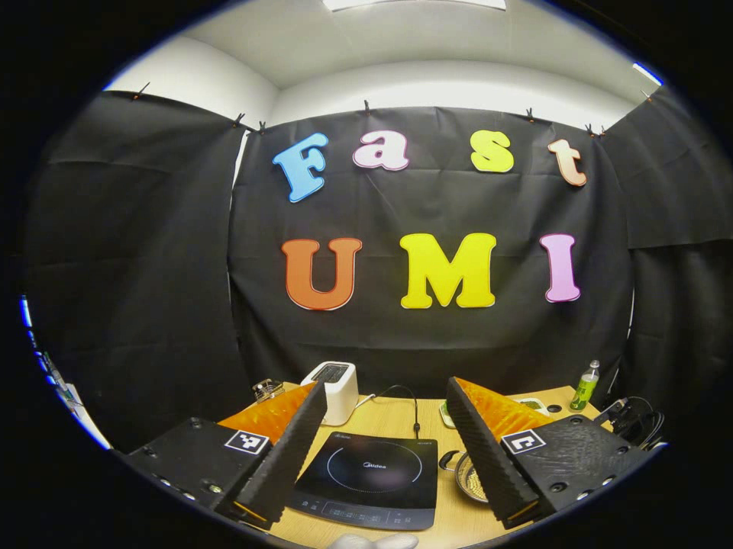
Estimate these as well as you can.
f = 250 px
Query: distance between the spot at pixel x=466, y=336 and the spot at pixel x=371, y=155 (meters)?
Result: In the real scene, the spot at pixel x=466, y=336 and the spot at pixel x=371, y=155 are separated by 0.826 m, point to point.
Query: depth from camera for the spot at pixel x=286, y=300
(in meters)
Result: The spot at pixel x=286, y=300 has a depth from the camera of 0.868 m.
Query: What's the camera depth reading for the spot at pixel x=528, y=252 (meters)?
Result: Judging by eye, the spot at pixel x=528, y=252 is 0.701 m from the camera.
